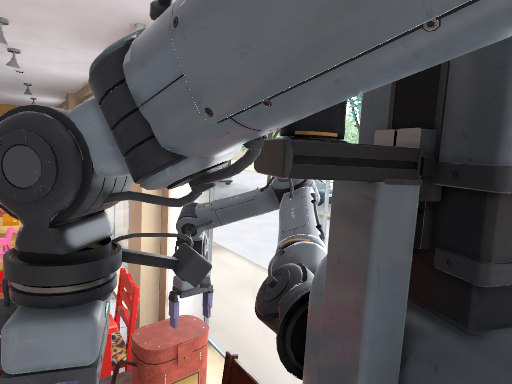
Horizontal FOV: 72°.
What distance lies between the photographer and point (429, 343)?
0.840 ft

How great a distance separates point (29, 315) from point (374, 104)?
11.85 inches

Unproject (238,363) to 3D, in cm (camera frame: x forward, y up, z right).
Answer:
(137.6, -67.1, -6.8)

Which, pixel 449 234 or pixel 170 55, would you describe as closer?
pixel 170 55

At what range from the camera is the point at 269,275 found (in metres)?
0.53

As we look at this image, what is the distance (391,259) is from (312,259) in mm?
311

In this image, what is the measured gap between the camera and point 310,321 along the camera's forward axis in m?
0.40

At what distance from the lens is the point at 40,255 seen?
209mm

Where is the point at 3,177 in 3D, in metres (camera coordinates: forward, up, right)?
(0.195, 0.008, -0.140)

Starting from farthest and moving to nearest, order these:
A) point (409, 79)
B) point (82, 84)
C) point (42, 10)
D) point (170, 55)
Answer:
point (82, 84), point (42, 10), point (409, 79), point (170, 55)

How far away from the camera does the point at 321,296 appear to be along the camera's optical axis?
0.38m

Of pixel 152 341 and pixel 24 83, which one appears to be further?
pixel 24 83

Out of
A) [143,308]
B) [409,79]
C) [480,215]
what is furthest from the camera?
[143,308]

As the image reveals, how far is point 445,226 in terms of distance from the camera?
25.2cm

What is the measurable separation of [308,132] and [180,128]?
0.301 ft

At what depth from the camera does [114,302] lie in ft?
12.40

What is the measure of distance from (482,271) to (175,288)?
0.83 meters

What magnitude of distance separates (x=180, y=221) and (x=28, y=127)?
693 mm

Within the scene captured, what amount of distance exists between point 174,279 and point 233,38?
2.951ft

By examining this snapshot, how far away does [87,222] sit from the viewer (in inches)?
9.14

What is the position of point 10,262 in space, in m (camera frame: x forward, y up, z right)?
(0.207, -0.041, -0.144)

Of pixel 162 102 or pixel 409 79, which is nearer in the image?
pixel 162 102

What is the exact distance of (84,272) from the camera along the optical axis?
0.21 m
